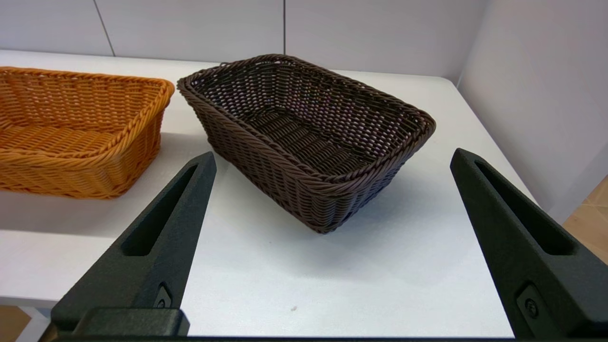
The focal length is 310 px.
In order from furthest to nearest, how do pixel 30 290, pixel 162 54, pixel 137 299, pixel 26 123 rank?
pixel 162 54 → pixel 26 123 → pixel 30 290 → pixel 137 299

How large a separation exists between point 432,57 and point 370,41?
0.160 metres

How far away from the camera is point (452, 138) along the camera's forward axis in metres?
0.554

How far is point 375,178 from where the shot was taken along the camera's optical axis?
31.5cm

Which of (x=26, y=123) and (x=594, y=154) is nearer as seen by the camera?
(x=594, y=154)

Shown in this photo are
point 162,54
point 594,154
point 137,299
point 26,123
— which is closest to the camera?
point 137,299

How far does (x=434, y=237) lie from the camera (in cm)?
37.3

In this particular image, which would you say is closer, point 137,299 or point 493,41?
point 137,299

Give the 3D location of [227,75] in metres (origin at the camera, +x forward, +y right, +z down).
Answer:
(0.501, -0.079, -0.175)

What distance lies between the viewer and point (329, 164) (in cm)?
46.6

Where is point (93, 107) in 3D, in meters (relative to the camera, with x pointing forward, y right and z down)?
(0.477, -0.294, -0.120)

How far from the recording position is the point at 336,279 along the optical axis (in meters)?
0.324

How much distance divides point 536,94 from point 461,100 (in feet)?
0.643

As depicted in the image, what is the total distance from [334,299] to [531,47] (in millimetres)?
556

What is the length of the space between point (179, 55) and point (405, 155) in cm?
62.5

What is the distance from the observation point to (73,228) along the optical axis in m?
0.352

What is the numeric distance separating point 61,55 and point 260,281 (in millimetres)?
815

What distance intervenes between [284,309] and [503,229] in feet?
0.788

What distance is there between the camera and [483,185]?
0.333 feet

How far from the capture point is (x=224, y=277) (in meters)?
0.317

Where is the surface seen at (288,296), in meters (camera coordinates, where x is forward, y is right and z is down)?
(0.306, 0.012, 0.116)

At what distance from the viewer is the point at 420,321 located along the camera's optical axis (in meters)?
0.292

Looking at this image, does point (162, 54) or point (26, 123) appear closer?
point (26, 123)
